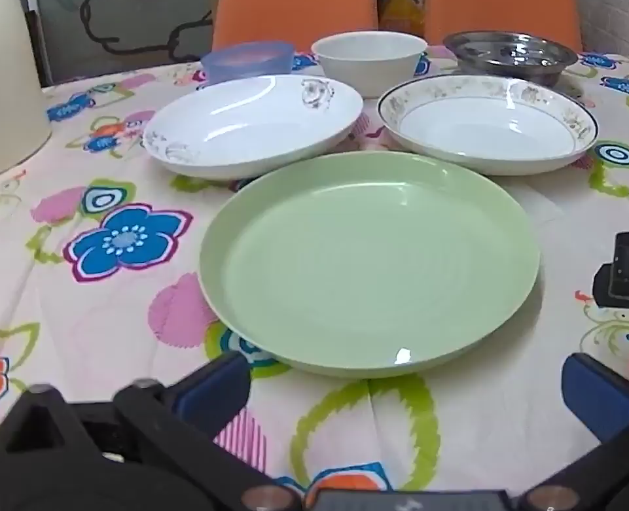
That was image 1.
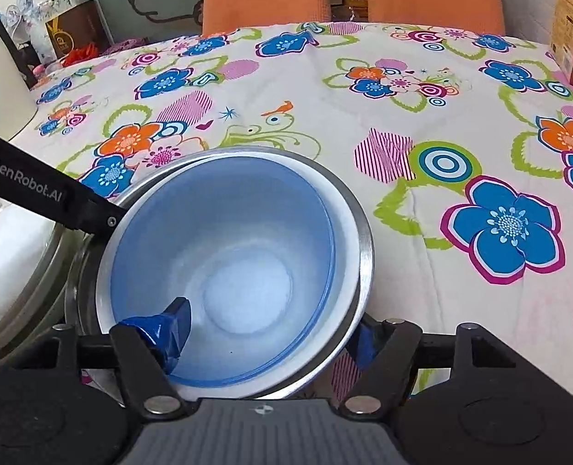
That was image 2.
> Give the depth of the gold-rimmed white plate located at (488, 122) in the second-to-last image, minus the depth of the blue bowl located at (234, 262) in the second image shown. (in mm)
238
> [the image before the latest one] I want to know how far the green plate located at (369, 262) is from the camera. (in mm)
271
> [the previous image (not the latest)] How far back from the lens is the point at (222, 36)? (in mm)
997
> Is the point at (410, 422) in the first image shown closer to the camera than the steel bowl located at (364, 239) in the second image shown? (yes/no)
No
